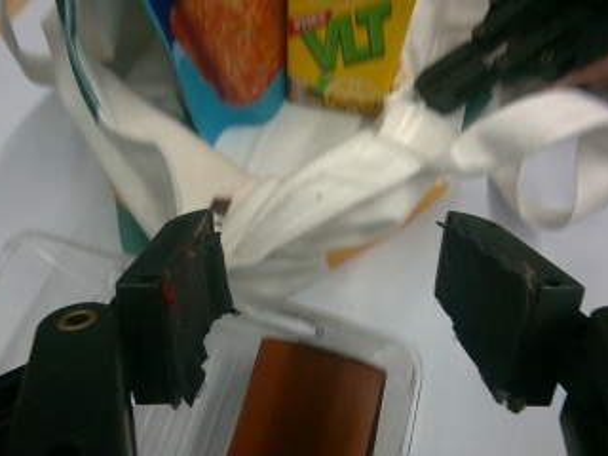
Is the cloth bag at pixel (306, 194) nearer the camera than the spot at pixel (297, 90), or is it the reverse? The cloth bag at pixel (306, 194) is nearer the lens.
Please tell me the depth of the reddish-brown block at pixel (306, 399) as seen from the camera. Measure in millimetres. Approximately 146 mm.
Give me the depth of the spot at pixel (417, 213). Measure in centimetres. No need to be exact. Depth: 24 cm.
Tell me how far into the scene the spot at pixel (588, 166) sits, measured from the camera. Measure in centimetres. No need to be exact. 20 cm from the camera.
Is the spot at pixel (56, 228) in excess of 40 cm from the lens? Nope.
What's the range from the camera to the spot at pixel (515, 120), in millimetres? Looks like 173 mm.
